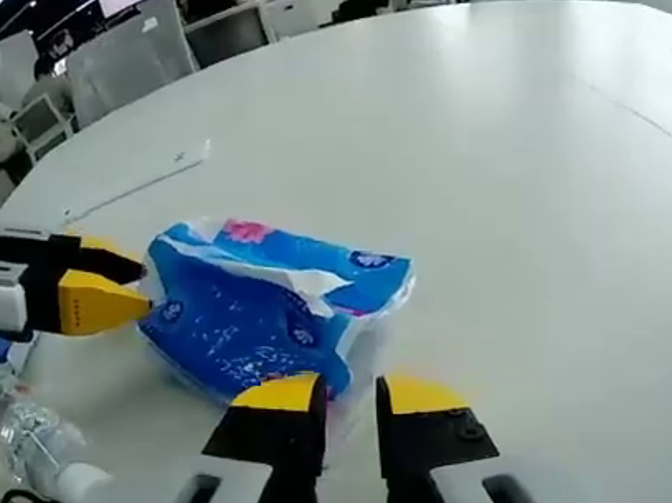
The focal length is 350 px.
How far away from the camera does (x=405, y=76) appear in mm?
413

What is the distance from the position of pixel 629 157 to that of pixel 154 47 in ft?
3.957

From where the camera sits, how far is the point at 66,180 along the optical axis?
506 millimetres

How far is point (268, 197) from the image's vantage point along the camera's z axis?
0.928 ft

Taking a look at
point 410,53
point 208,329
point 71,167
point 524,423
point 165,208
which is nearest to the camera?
point 524,423

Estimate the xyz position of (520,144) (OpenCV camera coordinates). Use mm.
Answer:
(158, -89, 258)

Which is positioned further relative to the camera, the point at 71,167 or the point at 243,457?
the point at 71,167

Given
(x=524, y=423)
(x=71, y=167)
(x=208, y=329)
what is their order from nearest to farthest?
(x=524, y=423) → (x=208, y=329) → (x=71, y=167)

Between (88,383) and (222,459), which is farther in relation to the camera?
(88,383)

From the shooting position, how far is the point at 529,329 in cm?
15.5

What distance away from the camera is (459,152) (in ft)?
0.878

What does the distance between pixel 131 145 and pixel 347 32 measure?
547 mm

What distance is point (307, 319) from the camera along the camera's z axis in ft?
0.447

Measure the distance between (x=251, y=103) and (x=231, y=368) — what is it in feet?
1.413

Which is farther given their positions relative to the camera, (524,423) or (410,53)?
(410,53)

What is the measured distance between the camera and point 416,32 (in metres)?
0.592

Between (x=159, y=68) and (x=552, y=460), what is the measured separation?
122.8cm

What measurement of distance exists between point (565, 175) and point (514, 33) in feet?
1.560

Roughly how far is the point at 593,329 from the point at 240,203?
0.271 meters

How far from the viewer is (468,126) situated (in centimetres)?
29.4

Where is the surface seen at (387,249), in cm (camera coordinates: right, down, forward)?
(3.2, -0.1, 21.4)

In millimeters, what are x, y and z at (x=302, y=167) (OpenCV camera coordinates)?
(-29, -75, 304)

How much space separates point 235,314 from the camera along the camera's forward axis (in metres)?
0.149
